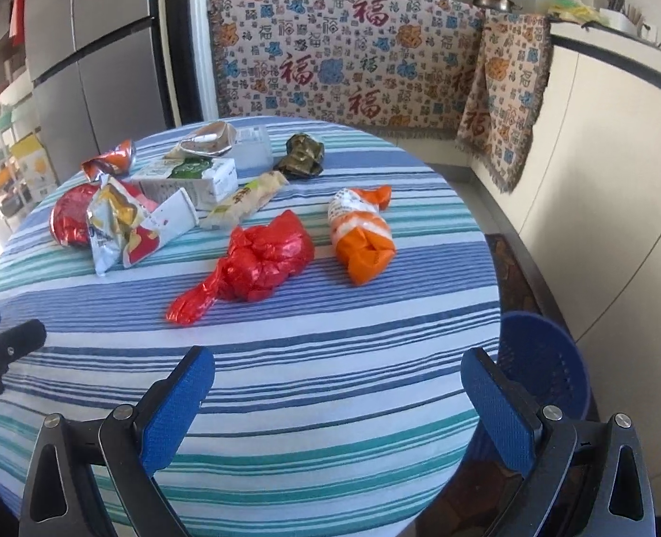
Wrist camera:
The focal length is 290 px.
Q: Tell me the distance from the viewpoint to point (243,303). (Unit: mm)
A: 199 mm
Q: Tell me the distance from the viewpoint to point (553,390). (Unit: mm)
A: 411 mm
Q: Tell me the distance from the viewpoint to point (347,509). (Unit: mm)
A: 108 mm
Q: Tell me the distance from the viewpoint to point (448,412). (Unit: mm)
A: 145 mm
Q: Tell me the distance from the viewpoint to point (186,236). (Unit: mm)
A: 248 mm
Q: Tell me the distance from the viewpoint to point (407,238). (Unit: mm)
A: 252 mm
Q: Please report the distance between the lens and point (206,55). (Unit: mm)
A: 760 mm
